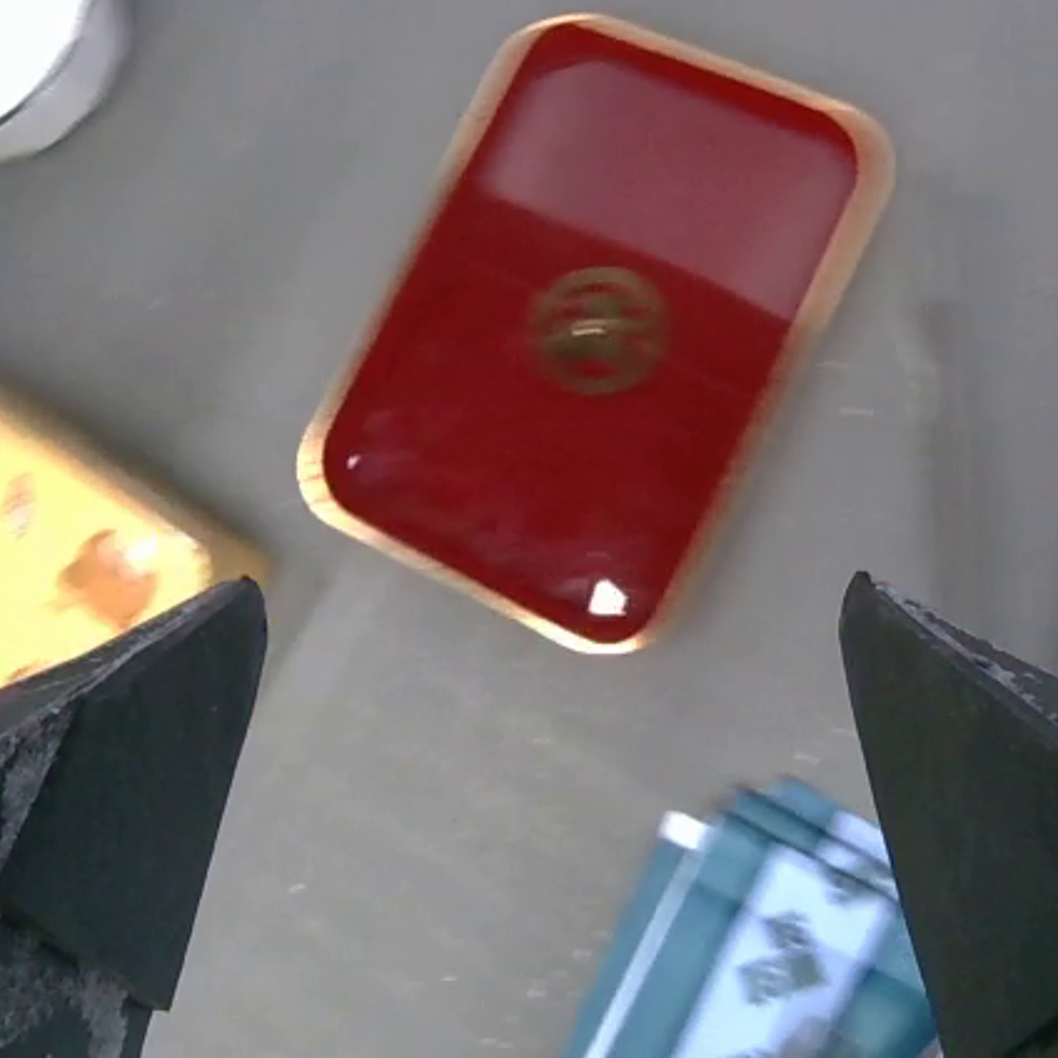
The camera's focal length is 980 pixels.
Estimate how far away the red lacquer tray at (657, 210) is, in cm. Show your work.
Physical span ≈ 24.6 cm
Edges: (463, 585), (725, 61)
Span in the image = √((725 - 463)² + (585 - 61)²) = 586 px
Depth = focal length × physical span / span in the image = 980 × 24.6 / 586 = 41.1 cm
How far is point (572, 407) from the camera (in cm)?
41.2
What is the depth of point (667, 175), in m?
0.420
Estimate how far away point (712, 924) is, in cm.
37.2
